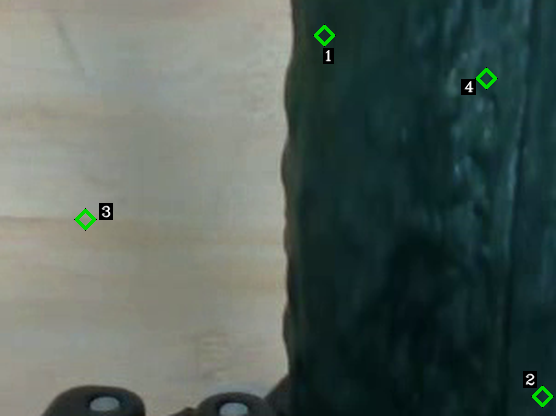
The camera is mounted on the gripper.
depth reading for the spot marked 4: 11.6 centimetres
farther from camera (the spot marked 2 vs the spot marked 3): the spot marked 3
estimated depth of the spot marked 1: 12.1 centimetres
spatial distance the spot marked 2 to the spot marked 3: 14.1 centimetres
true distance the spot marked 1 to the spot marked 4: 1.8 centimetres
